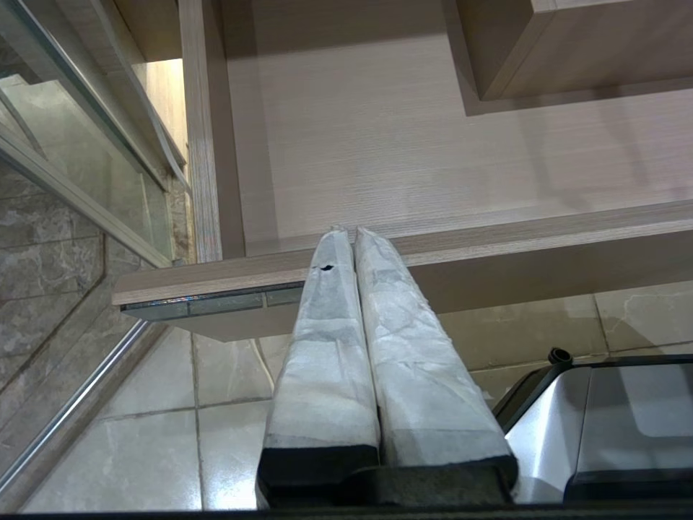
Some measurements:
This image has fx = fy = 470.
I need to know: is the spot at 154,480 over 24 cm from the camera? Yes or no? Yes.
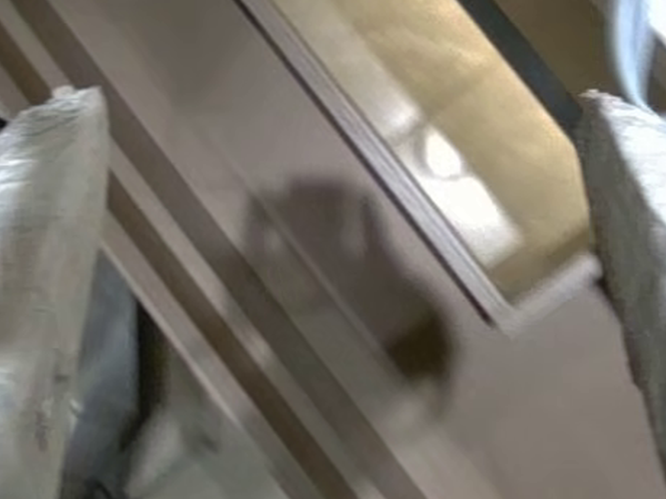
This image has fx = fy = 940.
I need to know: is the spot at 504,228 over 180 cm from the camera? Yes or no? No.
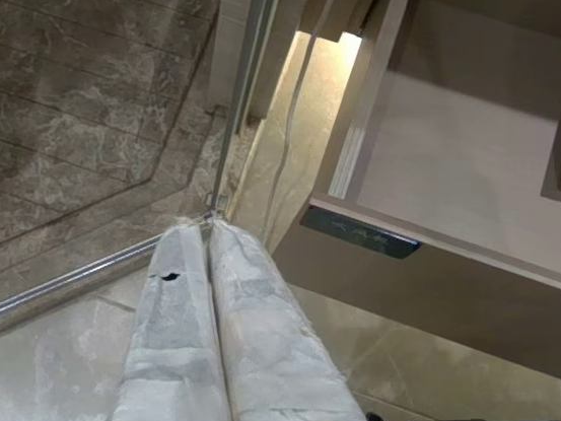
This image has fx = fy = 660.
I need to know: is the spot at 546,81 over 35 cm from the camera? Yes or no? Yes.
